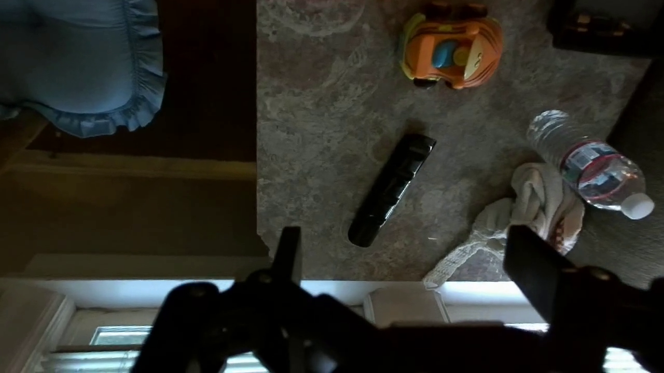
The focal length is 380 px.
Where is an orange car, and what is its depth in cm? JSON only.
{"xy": [450, 45], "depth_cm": 42.4}
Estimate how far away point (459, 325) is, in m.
0.097
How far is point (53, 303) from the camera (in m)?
0.686
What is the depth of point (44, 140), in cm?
110.8
